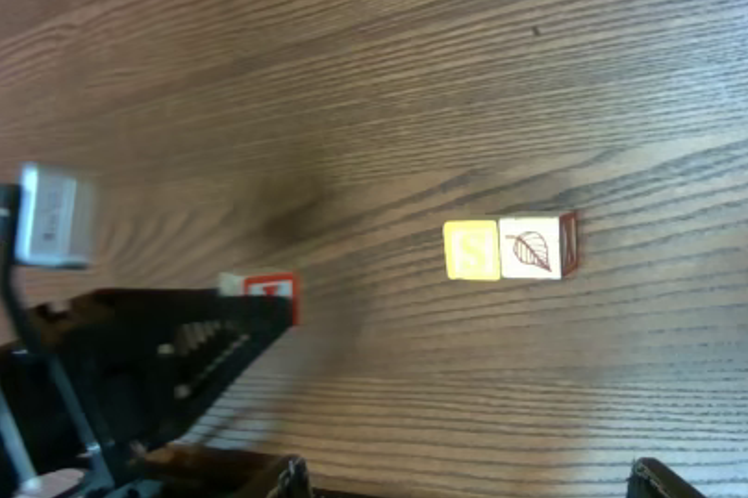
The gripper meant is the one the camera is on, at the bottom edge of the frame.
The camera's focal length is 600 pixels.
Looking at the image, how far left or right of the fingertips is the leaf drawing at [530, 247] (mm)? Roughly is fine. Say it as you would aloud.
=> Thirty millimetres to the right.
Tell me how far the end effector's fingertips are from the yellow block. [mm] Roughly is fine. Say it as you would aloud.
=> Two hundred eleven millimetres.
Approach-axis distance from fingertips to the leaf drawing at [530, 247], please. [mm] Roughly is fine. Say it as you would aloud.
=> One hundred ninety-four millimetres.
